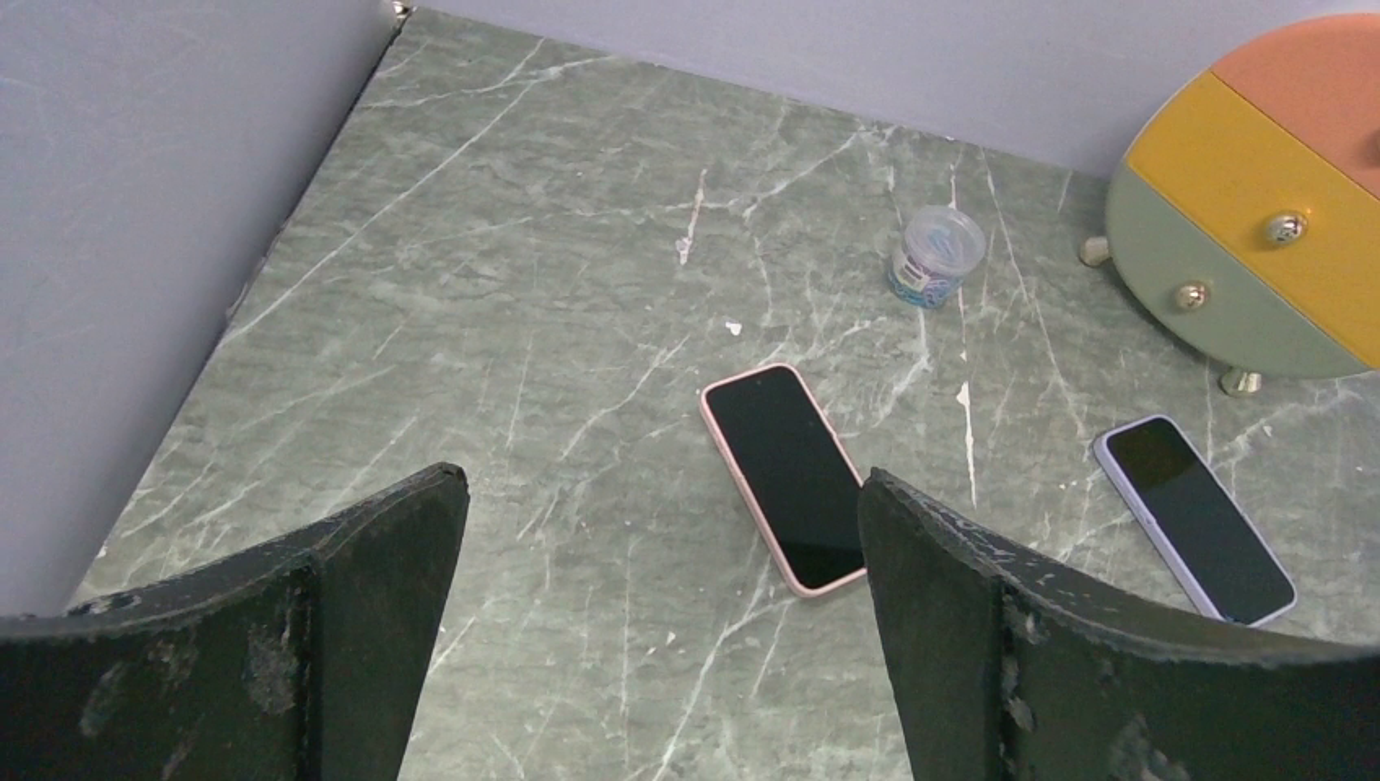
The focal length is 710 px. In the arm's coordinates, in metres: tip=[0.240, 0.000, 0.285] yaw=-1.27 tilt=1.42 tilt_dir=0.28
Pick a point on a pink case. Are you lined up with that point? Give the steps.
Pink case: at (754, 508)
Going straight down, the gripper lands at: (582, 678)
Gap right in the image ~ 0.096 m
Gap up in the image ~ 0.101 m
Image right, in the arm's axes = (cos(yaw), sin(yaw)) = (cos(-1.27), sin(-1.27)) = (0.296, -0.955)
Image up, in the arm's axes = (-sin(yaw), cos(yaw)) = (0.955, 0.296)
Move = gap right * image right + gap up * image up = 0.096 * (0.296, -0.955) + 0.101 * (0.955, 0.296) = (0.125, -0.062) m
Target = tip + move = (0.240, 0.000) + (0.125, -0.062) = (0.365, -0.062) m
Length of the move = sqrt(0.125**2 + (-0.062)**2) = 0.140 m
Lined up (within 0.02 m)? 0.140 >= 0.02, so no
